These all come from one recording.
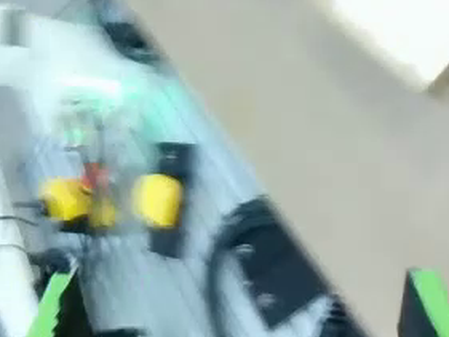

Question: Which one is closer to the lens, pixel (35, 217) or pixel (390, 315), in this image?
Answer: pixel (390, 315)

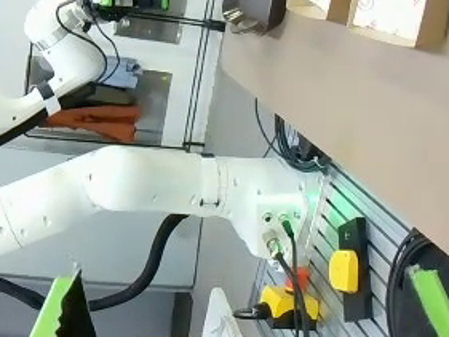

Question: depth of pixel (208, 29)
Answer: about 167.5 in

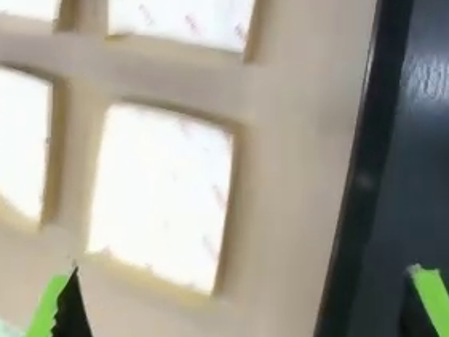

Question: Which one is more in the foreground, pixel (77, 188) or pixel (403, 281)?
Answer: pixel (403, 281)

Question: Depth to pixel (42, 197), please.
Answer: about 20.4 in

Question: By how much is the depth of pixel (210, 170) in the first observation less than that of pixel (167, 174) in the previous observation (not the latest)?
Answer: 10.1 in

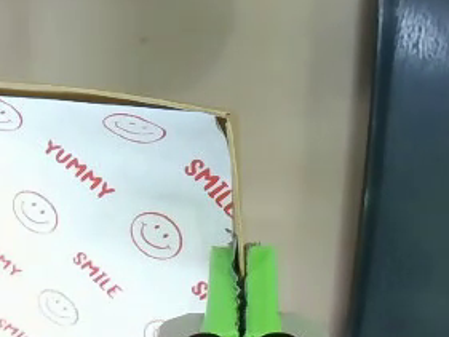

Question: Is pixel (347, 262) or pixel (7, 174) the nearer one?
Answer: pixel (7, 174)

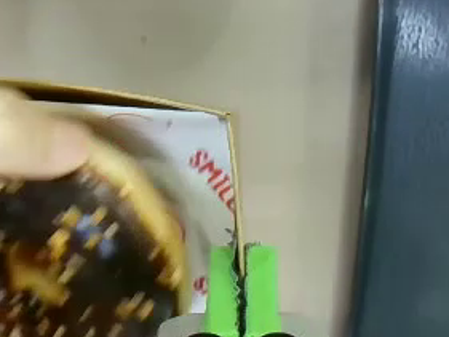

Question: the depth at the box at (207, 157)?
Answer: about 5.7 in

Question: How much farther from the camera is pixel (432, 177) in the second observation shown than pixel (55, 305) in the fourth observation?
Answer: 11.2 in

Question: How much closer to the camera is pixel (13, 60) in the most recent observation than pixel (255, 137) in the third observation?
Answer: 2.2 in

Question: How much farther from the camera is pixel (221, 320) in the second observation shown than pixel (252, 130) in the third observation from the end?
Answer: 31.5 in

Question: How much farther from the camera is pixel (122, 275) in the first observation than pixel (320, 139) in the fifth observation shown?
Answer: 17.0 in

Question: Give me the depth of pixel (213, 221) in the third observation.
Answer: about 17.3 in

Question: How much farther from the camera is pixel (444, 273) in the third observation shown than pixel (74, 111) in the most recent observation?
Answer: 9.3 in

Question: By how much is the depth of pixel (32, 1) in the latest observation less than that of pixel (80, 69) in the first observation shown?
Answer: 17.7 in

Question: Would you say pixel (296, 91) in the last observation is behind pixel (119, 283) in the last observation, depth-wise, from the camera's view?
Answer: yes

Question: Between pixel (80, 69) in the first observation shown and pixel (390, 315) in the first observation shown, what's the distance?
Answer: about 23.4 in

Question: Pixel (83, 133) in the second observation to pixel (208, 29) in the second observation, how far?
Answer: about 48.6 in

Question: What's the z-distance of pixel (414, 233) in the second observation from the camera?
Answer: about 26.6 in

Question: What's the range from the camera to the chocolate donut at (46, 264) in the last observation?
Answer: about 6.0 in

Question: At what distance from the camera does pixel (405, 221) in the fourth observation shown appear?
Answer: about 15.9 in

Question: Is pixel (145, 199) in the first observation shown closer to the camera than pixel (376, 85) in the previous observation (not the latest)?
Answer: no

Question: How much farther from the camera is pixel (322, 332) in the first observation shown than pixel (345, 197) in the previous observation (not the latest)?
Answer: 5.8 in

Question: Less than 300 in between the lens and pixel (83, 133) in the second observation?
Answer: yes

